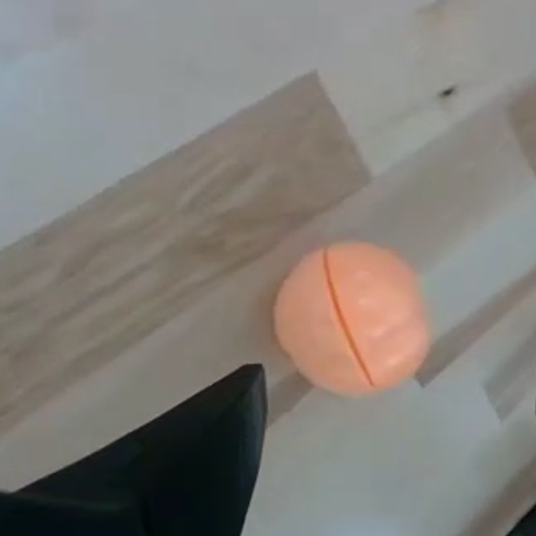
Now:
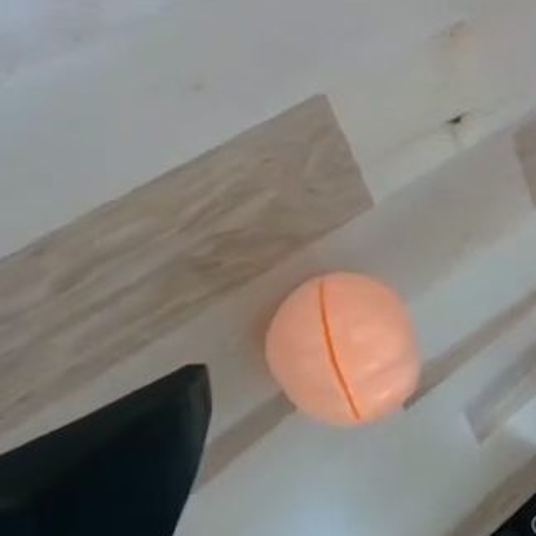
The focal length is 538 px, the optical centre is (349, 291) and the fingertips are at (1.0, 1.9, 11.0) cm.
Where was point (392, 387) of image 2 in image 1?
[402, 353]
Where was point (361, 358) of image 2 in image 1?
[369, 322]
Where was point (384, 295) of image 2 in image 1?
[390, 261]
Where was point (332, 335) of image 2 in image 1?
[340, 301]
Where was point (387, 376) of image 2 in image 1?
[397, 340]
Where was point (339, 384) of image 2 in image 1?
[351, 350]
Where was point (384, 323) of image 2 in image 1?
[390, 286]
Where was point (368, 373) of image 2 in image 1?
[377, 337]
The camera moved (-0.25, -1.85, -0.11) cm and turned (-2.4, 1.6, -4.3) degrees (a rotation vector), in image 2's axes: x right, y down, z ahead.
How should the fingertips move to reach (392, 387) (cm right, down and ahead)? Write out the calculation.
Same point in image 1: (402, 353)
Lens distortion: small
With the camera's turn undone = (402, 353) rotated by (2.4, -1.6, 4.3) degrees = (383, 333)
Disparity in y = 333 − 387 = -54 px
Pixels from centre = 333 − 291 = 42 px
Depth = (focal length × move down − pixels from centre × move ahead) / disparity = (538 × (-1.85) − 42 × (-0.11)) / (-54) = (-995.3 − (-4.62)) / (-54) = -990.68 / (-54) = 18.3 cm
Right of the camera = (x − centre x) × depth / focal length = (392 − 349) × 18.3 / 538 = 1.5 cm
Down from the camera = (y − centre y) × depth / focal length = (387 − 291) × 18.3 / 538 = 3.3 cm
From the fingertips = (right, down, depth) − fingertips = (1.5, 3.3, 18.3) − (1.0, 1.9, 11.0) = (0.5, 1.4, 7.3) cm
Is that point where the fingertips would close? no
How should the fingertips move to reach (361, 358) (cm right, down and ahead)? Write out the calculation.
Same point in image 1: (369, 322)
Lens distortion: small
With the camera's turn undone = (369, 322) rotated by (2.4, -1.6, 4.3) degrees = (352, 300)
Disparity in y = 300 − 358 = -58 px
Pixels from centre = 300 − 291 = 9 px
Depth = (focal length × move down − pixels from centre × move ahead) / disparity = (538 × (-1.85) − 9 × (-0.11)) / (-58) = (-995.3 − (-0.99)) / (-58) = -994.31 / (-58) = 17.1 cm
Right of the camera = (x − centre x) × depth / focal length = (361 − 349) × 17.1 / 538 = 0.4 cm
Down from the camera = (y − centre y) × depth / focal length = (358 − 291) × 17.1 / 538 = 2.1 cm
From the fingertips = (right, down, depth) − fingertips = (0.4, 2.1, 17.1) − (1.0, 1.9, 11.0) = (-0.6, 0.2, 6.1) cm
Is that point where the fingertips would close? no
